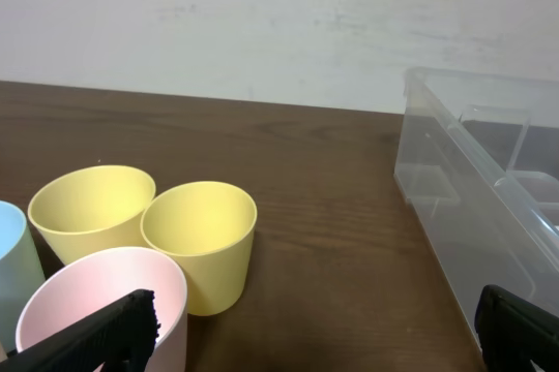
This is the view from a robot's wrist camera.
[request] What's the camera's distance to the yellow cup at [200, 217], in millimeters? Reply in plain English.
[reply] The distance from the camera to the yellow cup at [200, 217] is 274 millimeters.
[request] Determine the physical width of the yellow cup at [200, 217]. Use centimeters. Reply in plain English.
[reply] Measured across, the yellow cup at [200, 217] comes to 6.3 centimeters.
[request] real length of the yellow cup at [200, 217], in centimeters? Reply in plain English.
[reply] Tip to tip, the yellow cup at [200, 217] measures about 9.5 centimeters.
